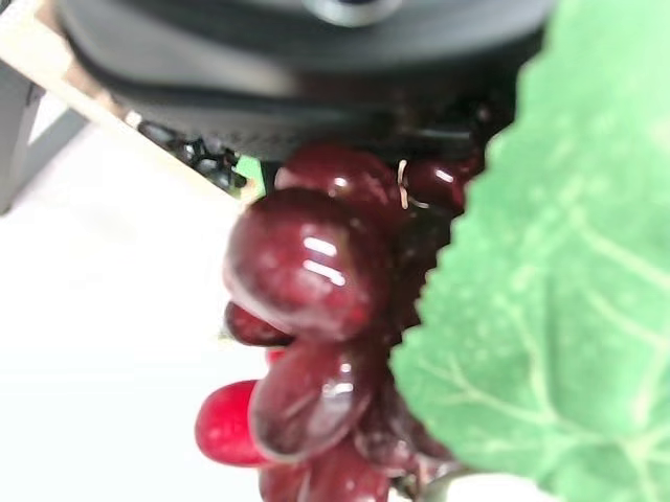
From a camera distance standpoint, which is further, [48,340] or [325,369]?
[48,340]

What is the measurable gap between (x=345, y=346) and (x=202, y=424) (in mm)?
45

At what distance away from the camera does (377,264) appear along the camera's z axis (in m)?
0.06

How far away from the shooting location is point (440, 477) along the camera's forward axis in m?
0.07

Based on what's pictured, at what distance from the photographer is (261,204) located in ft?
0.21

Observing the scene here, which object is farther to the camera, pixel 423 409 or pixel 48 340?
pixel 48 340

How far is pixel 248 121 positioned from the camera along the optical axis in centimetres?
6.2

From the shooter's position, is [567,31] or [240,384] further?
[240,384]

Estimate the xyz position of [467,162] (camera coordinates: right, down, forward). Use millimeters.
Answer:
(25, -20, 67)

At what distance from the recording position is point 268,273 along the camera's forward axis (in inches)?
2.34

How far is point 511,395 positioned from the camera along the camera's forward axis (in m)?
0.05

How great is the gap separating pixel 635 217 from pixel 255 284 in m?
0.06

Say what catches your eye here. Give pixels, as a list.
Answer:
- red grapes (314, 272)
- leaf (544, 314)

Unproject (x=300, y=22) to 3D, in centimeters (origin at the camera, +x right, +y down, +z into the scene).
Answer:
(-0.7, -3.4, 4.6)

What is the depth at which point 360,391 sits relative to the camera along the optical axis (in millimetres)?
65

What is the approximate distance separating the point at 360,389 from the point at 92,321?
571 mm

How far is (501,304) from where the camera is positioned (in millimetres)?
47

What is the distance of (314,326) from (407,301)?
20mm
